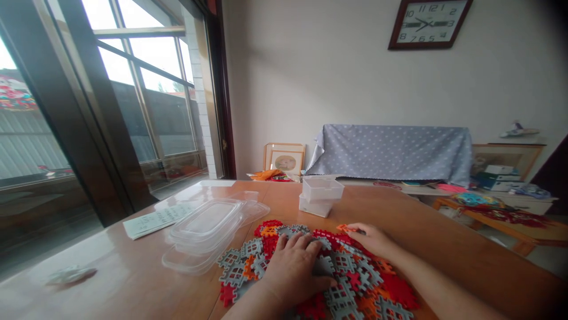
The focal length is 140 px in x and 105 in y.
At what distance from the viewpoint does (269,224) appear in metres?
0.454

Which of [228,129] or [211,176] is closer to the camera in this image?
[228,129]

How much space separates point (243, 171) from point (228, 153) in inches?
18.90

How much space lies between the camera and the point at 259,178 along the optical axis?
154.1cm

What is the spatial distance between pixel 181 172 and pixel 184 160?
0.950 feet

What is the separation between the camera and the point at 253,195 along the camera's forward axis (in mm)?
630

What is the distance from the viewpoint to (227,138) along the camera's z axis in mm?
1477

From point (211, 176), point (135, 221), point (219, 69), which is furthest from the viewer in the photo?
point (211, 176)

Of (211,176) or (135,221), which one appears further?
(211,176)

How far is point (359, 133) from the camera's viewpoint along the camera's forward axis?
4.439 ft

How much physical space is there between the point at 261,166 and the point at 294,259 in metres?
1.855

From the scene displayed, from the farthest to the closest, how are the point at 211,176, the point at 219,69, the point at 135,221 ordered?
the point at 211,176 > the point at 219,69 > the point at 135,221

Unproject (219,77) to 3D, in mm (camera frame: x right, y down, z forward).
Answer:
(-572, -990, 1226)

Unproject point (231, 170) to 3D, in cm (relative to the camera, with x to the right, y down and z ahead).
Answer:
(-62.9, 10.1, 164.9)

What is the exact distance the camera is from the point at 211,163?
1635 millimetres

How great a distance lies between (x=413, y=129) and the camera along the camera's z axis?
134.3 centimetres

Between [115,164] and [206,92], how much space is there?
3.487ft

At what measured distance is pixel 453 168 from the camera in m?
1.506

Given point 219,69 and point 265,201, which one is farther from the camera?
point 219,69

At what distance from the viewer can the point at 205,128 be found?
146.9cm

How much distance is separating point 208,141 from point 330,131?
4.168 feet

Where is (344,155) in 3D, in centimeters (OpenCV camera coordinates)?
(60.2, -11.6, 144.1)

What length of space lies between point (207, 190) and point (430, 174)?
6.795 ft
